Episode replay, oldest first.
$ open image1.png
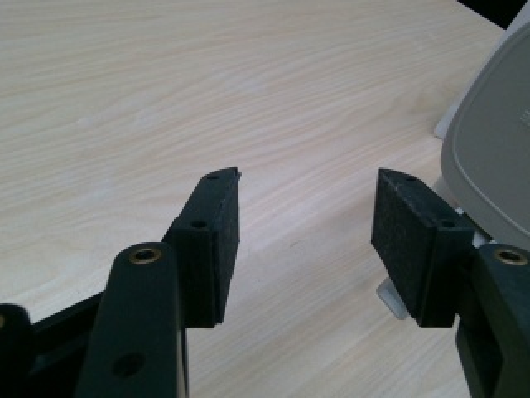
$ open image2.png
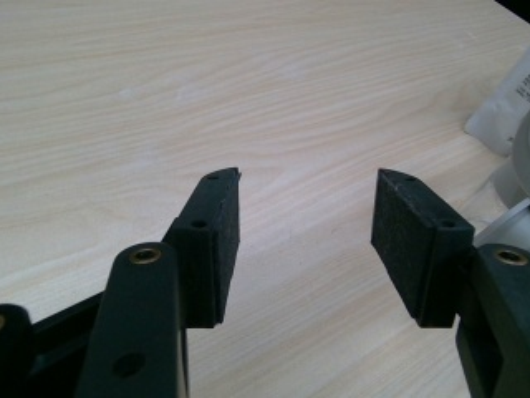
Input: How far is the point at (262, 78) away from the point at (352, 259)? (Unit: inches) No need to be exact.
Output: Around 7 inches
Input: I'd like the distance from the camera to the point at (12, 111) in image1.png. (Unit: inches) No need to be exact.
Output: Around 11 inches
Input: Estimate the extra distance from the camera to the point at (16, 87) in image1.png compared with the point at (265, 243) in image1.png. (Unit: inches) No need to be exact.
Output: Around 2 inches
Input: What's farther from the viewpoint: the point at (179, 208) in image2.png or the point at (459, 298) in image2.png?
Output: The point at (179, 208) in image2.png
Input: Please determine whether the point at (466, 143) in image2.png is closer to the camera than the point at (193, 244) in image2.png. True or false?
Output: False
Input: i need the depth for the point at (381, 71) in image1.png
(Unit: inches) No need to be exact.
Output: Around 15 inches
